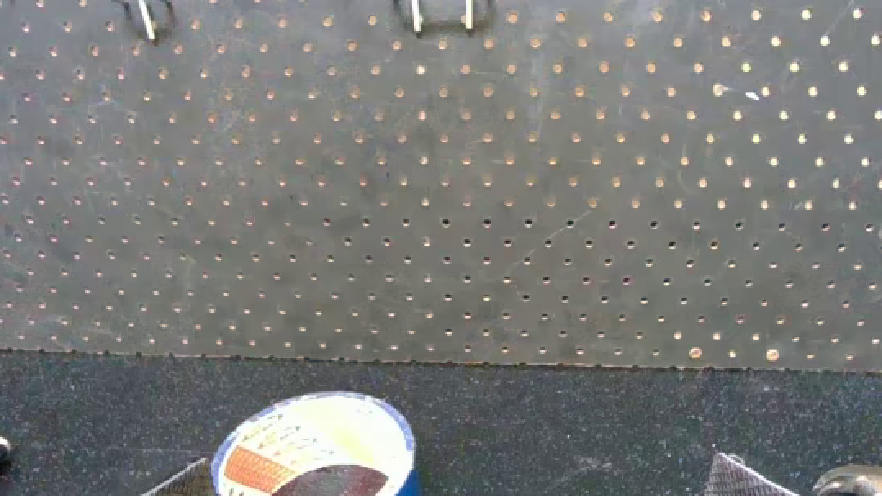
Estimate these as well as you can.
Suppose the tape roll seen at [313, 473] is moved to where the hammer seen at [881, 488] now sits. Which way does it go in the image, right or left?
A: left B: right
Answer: B
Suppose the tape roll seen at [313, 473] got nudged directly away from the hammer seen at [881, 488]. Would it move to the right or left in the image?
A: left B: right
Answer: A
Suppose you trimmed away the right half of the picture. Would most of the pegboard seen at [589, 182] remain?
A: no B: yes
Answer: A
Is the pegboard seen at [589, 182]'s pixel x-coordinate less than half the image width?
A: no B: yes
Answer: A
